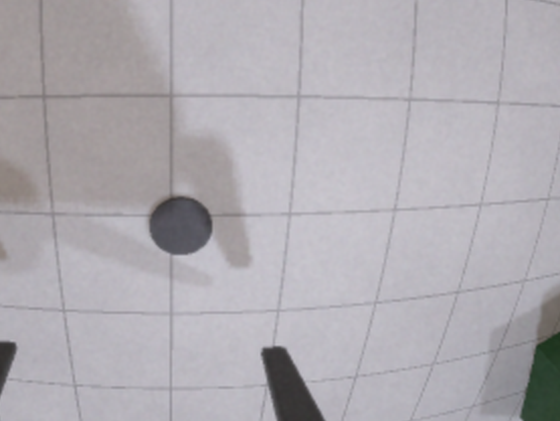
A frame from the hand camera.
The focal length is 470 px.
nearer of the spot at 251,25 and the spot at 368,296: The spot at 251,25.
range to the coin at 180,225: 13.9 cm.
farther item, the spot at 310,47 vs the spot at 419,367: The spot at 419,367.
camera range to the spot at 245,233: 14.7 cm.
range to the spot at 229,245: 14.8 cm.
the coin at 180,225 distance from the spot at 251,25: 6.2 cm.
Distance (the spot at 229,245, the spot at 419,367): 10.5 cm.
